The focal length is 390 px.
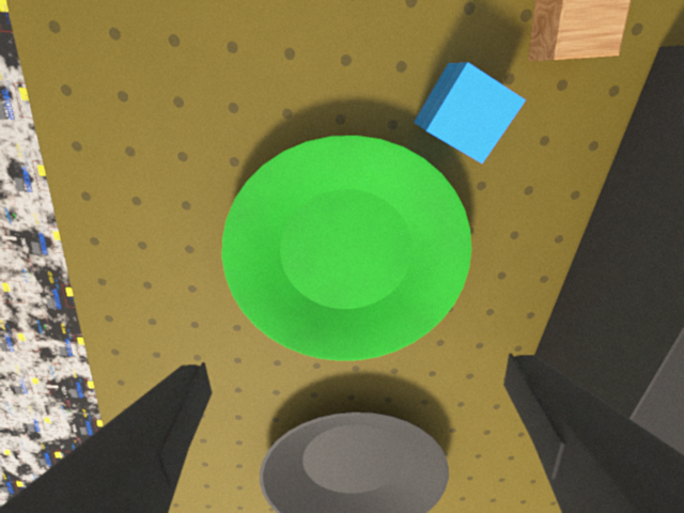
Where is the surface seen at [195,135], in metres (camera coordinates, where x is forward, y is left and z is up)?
(0.229, 0.086, 0.071)

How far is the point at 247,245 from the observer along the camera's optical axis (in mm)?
245

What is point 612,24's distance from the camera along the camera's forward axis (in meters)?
0.181

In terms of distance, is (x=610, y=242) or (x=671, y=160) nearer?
(x=671, y=160)

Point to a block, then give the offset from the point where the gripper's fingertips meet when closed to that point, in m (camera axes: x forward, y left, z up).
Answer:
[468,110], offset (0.081, -0.058, 0.106)

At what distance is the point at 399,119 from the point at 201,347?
216mm

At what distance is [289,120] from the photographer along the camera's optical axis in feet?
0.743

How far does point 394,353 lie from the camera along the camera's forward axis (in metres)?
0.302

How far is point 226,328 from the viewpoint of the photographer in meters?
0.289

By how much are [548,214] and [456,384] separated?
5.94 inches

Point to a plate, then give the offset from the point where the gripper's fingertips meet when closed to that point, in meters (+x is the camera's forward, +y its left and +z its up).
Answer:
(346, 248), offset (0.146, 0.001, 0.039)

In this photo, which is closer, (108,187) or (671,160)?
(671,160)

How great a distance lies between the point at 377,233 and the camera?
0.254 metres

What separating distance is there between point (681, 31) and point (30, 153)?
53.30 inches

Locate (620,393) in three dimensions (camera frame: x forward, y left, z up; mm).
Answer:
(217, -155, -76)

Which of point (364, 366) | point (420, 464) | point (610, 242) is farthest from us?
point (420, 464)

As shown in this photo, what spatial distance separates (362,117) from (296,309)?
134 millimetres

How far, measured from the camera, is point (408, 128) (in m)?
0.230

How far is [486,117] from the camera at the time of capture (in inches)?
7.64
